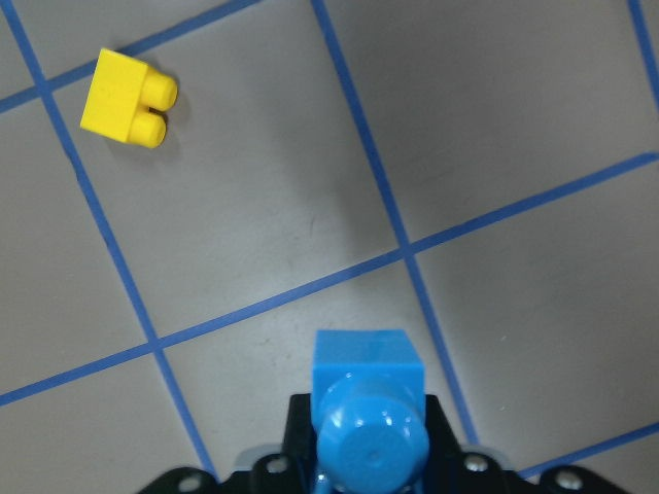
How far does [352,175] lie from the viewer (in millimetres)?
411

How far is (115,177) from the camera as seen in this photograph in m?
0.412

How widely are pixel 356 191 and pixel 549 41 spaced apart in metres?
0.200

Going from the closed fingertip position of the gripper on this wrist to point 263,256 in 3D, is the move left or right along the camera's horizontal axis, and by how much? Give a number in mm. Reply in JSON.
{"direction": "left", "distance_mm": 73}

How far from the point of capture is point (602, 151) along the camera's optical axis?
40.6 cm

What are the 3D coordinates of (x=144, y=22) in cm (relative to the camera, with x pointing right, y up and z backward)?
(-15.5, 18.7, -39.3)

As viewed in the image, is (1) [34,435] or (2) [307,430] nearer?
(2) [307,430]

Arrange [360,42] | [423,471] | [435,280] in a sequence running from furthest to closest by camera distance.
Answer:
[435,280] > [360,42] > [423,471]

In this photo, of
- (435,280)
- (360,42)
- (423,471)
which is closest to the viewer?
(423,471)

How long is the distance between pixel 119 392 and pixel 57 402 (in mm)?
61

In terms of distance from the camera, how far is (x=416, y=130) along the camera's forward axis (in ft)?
1.328

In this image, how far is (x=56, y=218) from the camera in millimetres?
418

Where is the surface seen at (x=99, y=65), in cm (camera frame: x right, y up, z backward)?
(-18.0, 14.2, -36.8)

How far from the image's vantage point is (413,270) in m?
0.422

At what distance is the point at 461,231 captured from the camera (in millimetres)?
417

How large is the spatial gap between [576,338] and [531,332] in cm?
4.0

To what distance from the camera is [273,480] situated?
10.7 centimetres

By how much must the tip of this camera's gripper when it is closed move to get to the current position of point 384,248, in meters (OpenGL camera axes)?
(0.034, 0.058, -0.259)

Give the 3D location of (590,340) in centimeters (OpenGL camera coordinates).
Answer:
(23.3, -8.2, -43.0)

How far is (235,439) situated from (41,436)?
0.183m

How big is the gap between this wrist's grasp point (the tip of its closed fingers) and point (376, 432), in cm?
4.8

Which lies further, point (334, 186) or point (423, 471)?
point (334, 186)

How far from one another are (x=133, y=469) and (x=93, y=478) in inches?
1.59

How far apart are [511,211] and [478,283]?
69mm

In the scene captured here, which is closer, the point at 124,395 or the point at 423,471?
the point at 423,471

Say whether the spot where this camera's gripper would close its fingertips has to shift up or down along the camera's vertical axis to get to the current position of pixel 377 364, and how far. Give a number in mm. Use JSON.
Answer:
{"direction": "up", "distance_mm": 26}

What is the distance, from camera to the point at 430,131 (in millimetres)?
405
